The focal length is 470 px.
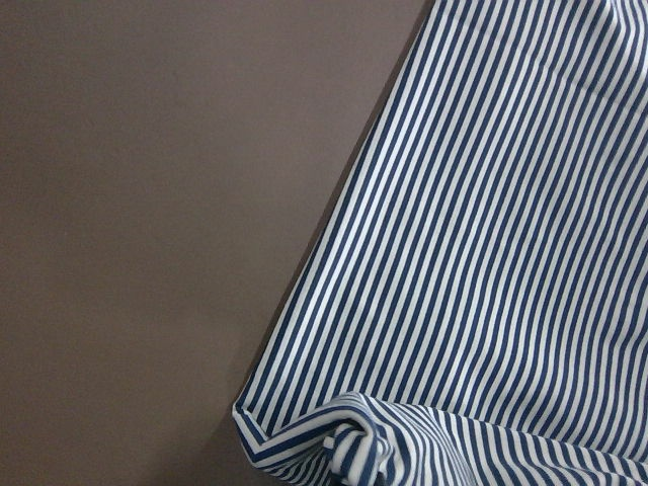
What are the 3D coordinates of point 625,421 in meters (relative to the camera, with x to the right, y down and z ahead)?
(0.164, 0.096, 0.255)

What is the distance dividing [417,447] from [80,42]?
0.242 m

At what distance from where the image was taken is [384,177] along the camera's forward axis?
0.244m

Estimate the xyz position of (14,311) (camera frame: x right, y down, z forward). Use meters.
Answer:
(-0.143, 0.030, 0.217)

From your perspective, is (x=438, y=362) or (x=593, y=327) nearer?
(x=438, y=362)

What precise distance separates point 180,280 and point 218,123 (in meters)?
0.080

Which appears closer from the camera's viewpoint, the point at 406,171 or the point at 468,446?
the point at 468,446

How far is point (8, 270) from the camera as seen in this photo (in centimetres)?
21.7

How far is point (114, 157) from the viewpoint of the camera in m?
0.227

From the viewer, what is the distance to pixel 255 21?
0.241 metres

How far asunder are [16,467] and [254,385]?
0.369 feet

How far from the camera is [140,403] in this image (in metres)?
0.222

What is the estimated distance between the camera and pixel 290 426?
7.93 inches

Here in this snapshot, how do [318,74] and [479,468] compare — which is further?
[318,74]

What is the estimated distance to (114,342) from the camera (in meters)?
0.222

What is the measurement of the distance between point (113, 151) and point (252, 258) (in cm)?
8.4

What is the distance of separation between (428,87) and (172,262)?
161 millimetres

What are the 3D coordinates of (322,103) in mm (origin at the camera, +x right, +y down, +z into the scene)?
(-1, -73, 243)

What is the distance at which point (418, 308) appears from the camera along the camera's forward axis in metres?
0.242

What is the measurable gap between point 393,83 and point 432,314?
12.3 cm

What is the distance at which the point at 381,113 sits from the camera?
0.808 feet
